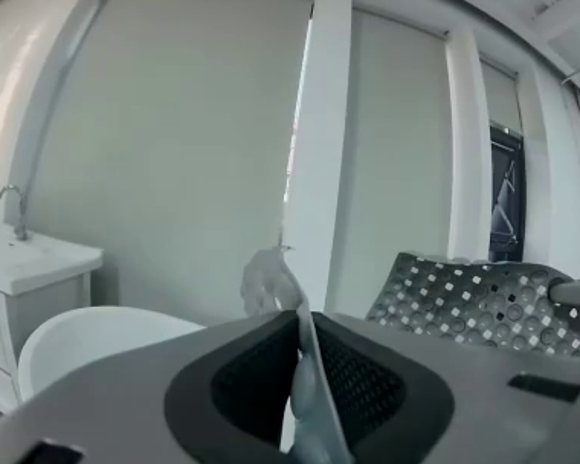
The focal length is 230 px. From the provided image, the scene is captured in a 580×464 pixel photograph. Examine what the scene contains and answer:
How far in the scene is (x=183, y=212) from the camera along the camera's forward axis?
1066 mm

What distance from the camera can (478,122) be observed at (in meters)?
1.01

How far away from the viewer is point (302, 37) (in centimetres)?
105.6

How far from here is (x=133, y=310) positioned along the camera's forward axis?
2.677 ft

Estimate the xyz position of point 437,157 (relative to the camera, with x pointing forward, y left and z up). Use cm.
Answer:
(119.3, -89.5, 42.9)

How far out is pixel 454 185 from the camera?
3.960 ft

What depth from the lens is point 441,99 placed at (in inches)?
46.27

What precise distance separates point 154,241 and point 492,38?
102.72 inches

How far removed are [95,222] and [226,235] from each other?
2.387 ft

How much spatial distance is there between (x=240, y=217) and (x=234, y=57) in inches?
34.94

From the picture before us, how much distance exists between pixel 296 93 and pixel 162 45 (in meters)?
0.87

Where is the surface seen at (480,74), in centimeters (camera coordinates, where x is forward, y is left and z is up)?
(99.4, -122.9, 97.7)

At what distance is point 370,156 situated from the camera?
114.9 centimetres

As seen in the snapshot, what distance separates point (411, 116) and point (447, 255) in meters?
0.87

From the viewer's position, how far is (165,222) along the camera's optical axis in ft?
3.48

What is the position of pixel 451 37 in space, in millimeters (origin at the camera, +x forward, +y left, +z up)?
(1080, -1168, 1368)

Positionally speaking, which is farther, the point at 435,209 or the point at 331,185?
the point at 435,209

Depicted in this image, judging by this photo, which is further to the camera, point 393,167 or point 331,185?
point 393,167

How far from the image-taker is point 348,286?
1181 millimetres

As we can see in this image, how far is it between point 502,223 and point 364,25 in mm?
1828
